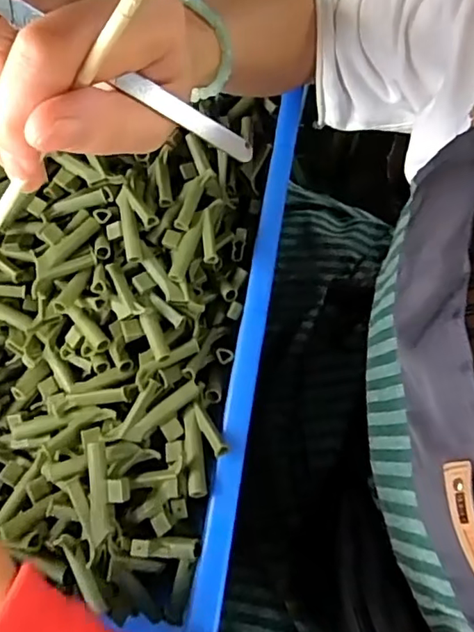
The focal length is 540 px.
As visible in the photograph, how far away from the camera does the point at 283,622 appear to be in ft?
1.735

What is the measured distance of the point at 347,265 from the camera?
1.985ft

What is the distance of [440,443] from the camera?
293 millimetres

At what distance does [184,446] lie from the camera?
357mm

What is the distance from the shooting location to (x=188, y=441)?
35.7cm

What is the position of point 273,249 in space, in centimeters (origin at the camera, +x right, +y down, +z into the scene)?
(2.7, -5.1, 39.5)

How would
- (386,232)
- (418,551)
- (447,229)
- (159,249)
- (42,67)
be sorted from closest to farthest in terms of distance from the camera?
(42,67) → (447,229) → (418,551) → (159,249) → (386,232)

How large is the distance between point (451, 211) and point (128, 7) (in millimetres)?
223

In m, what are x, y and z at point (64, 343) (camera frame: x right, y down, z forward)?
(-0.119, 0.016, 0.380)

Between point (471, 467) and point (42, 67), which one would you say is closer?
point (42, 67)

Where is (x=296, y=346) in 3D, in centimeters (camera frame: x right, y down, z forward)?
(6.2, 2.6, 58.4)

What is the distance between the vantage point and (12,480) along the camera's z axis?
1.222 ft

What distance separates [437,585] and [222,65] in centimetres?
29.5

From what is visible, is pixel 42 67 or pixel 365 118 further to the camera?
pixel 365 118

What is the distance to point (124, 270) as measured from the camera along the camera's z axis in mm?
379

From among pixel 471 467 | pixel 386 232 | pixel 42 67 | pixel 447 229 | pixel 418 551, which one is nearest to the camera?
pixel 42 67

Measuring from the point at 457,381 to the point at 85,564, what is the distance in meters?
0.235

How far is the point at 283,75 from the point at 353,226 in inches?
11.82

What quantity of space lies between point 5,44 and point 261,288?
25.8 cm

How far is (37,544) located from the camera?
35.5 cm

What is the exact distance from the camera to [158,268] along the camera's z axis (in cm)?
37.2

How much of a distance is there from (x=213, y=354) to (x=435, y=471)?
0.156 m

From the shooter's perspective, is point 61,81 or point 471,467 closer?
point 61,81
